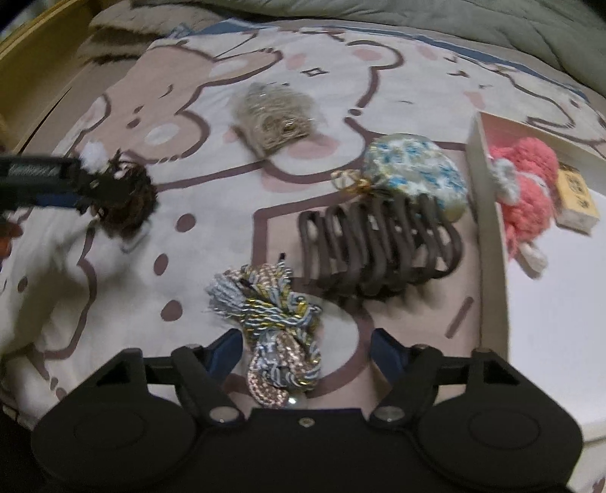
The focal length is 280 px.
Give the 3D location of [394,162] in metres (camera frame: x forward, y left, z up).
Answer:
(0.197, -0.064, 0.076)

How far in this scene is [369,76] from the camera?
304 millimetres

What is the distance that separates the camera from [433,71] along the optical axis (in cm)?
30.6

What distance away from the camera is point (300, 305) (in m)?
0.147

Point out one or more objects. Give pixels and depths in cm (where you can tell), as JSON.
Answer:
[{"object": "blue-white knitted pouch", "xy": [417, 173], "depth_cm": 19.7}, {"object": "small tan box", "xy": [578, 203]}, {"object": "white box", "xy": [489, 212], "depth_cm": 17.1}, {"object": "brown wavy hair clip", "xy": [379, 247], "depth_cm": 15.5}]

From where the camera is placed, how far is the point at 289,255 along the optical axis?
20.4 centimetres

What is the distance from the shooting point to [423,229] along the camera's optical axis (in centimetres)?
15.4

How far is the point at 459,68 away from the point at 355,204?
358 millimetres

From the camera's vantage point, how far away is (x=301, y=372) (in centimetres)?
12.9

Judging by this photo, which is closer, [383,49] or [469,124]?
[469,124]

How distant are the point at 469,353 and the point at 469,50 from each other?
535 mm

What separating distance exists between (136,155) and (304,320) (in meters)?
0.308

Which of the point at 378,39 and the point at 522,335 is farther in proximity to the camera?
the point at 378,39

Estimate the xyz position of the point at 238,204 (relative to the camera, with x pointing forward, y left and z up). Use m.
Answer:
(0.230, 0.060, 0.050)

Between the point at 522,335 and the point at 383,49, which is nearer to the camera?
the point at 522,335

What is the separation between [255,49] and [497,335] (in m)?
0.507

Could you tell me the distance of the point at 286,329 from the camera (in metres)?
0.141

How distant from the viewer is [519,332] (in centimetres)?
16.1
